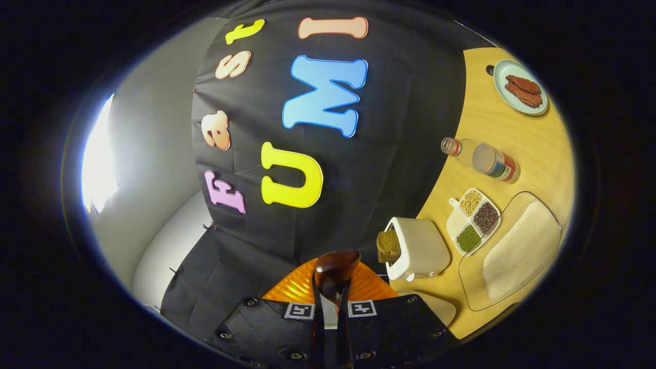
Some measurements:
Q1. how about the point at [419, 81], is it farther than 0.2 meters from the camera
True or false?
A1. True.

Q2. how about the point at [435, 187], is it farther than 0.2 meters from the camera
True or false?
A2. True.

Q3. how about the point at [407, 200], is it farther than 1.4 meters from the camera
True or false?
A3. False.

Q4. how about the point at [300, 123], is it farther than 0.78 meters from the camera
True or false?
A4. False.

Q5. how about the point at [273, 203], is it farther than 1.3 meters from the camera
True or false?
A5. False.

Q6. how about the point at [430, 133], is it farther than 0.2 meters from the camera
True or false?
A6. True.

